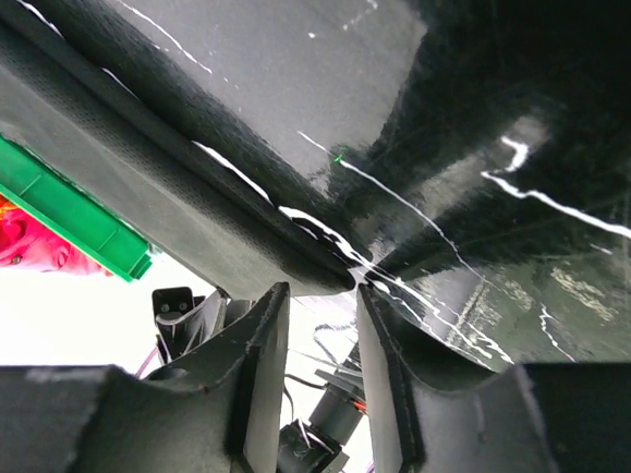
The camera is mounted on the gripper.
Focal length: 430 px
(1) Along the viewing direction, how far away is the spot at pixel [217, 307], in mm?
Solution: 313mm.
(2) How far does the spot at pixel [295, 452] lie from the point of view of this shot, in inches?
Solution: 20.9in.
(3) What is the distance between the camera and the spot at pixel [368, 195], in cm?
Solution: 9.3cm.
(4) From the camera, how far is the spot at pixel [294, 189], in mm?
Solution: 115mm.
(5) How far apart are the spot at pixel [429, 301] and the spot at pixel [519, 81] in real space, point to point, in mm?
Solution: 84mm.
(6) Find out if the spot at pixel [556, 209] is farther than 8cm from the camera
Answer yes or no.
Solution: No.
